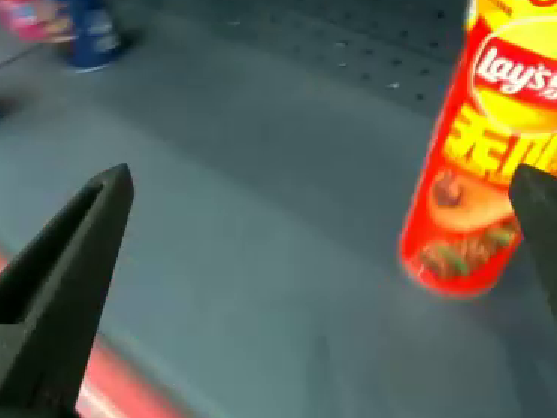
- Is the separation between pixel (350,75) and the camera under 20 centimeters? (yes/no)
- no
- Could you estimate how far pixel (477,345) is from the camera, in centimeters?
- 27.9 centimeters
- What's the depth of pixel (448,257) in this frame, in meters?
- 0.267 meters
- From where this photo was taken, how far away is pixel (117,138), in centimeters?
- 39.2 centimeters
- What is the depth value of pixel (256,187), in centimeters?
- 35.8 centimeters
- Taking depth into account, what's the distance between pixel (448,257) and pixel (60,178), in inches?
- 10.7 inches
